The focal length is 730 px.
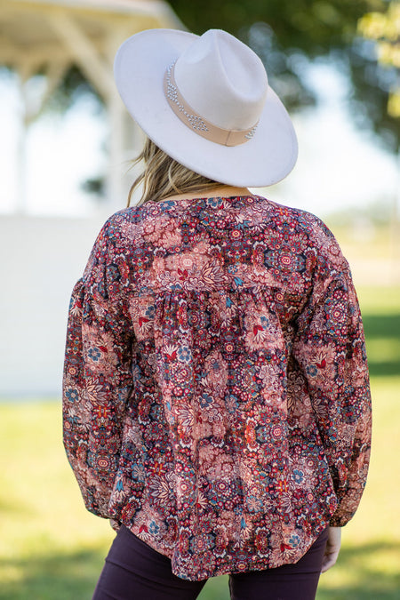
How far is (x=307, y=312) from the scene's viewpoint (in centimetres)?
169

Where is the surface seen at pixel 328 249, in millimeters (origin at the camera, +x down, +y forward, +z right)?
(-116, 1671, 294)

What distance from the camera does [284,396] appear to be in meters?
1.61

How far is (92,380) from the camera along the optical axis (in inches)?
66.8

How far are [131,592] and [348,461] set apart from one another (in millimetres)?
583

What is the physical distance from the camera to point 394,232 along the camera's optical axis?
3338 cm

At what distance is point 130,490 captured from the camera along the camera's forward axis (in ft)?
5.30

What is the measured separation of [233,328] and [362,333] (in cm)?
36

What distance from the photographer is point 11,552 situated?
3.78 metres

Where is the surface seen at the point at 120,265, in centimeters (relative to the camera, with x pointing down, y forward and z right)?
(-8, 160, -17)

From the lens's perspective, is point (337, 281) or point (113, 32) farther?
point (113, 32)

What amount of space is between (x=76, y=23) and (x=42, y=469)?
5159mm

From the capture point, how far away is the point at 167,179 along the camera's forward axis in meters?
1.71

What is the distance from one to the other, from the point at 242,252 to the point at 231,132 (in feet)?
1.01

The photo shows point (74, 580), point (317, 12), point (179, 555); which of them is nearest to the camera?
point (179, 555)

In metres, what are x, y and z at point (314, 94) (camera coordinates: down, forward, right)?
(-4.43, 15.74, 2.46)

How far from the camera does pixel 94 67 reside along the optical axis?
24.8 ft

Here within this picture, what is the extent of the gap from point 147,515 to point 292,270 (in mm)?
625

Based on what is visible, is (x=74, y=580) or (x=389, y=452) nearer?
(x=74, y=580)

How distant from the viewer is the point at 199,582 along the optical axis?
1.66m

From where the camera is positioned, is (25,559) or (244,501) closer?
(244,501)

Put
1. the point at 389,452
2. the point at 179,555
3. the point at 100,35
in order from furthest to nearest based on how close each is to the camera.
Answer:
1. the point at 100,35
2. the point at 389,452
3. the point at 179,555

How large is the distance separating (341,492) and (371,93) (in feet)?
53.5
